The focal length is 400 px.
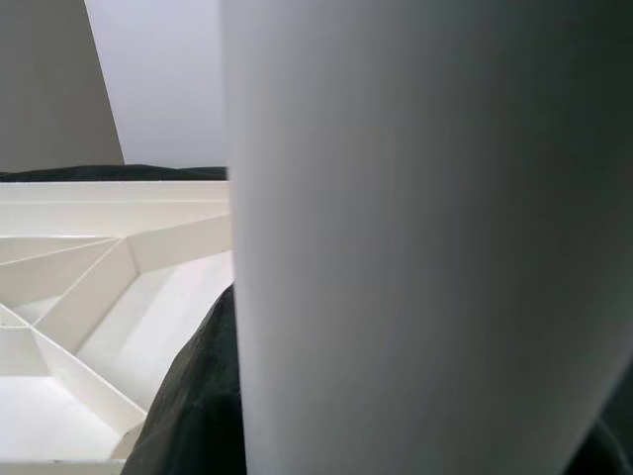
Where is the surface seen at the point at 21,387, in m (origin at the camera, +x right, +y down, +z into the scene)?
(-0.185, 0.097, 0.249)

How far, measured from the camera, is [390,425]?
0.06 meters

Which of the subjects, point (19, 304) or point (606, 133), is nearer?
point (606, 133)

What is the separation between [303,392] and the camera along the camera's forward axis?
0.06m

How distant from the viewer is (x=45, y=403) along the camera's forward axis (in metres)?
0.24

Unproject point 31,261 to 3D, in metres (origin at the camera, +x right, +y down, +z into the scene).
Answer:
(-0.220, 0.023, 0.307)

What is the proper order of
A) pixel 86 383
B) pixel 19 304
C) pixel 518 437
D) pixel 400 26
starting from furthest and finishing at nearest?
pixel 19 304
pixel 86 383
pixel 518 437
pixel 400 26

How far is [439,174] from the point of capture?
4.6 cm

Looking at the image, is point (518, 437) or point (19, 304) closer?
point (518, 437)

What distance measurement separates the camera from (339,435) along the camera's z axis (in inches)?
2.44

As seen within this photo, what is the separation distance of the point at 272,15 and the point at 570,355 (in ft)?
0.20

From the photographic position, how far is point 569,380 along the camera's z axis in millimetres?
59

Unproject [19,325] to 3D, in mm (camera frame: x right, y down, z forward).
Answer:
(-186, 58, 250)

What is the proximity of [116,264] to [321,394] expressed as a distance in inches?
12.65

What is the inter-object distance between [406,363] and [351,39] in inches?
1.66

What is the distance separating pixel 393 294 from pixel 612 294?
0.03 metres

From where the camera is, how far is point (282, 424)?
63 mm

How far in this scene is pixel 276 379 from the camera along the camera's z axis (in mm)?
61

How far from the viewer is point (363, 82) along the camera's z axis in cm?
4.4

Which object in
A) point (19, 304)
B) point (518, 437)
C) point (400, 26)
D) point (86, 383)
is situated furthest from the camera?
point (19, 304)

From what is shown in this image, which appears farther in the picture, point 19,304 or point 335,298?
point 19,304
